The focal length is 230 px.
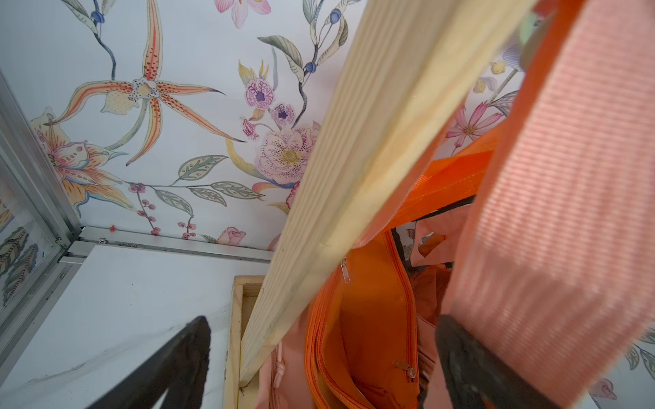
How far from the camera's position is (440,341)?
9.2 cm

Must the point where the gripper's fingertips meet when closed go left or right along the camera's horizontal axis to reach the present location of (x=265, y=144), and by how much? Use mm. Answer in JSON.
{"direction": "left", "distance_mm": 91}

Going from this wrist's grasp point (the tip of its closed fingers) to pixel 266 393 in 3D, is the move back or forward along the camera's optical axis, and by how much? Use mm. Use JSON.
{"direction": "forward", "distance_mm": 140}

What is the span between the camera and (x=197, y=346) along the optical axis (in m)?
0.09

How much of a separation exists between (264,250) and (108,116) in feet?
1.12

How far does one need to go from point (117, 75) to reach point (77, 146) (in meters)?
0.14

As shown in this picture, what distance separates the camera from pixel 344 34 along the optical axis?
0.882 ft

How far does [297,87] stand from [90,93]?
0.833 feet

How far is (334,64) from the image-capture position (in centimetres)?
29.0

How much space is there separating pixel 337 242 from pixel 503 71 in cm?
37.4

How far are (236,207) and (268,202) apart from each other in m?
0.06

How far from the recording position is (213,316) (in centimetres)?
38.7

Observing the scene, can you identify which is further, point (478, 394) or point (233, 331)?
point (233, 331)

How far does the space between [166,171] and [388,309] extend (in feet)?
1.31

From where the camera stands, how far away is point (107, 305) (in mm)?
347

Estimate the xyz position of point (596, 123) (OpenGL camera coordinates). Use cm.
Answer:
(6.2, 1.6, -5.2)

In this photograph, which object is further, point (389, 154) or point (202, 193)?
point (202, 193)

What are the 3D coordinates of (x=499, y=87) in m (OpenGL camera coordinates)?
(0.253, 0.152, -0.331)

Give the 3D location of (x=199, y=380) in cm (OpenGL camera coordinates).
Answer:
(-4.8, -6.5, -8.8)

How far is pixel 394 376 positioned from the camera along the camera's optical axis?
0.28 m

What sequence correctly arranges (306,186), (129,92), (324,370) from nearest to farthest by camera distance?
(306,186), (324,370), (129,92)

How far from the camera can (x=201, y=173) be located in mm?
378

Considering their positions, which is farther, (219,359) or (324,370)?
(219,359)

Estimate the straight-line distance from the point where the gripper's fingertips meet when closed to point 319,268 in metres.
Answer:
0.02

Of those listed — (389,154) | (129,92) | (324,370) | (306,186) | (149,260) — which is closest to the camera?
(389,154)

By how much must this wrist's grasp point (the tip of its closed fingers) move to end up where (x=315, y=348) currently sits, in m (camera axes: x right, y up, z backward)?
(-0.011, -0.106, -0.163)

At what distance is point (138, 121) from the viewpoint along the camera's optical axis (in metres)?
0.31
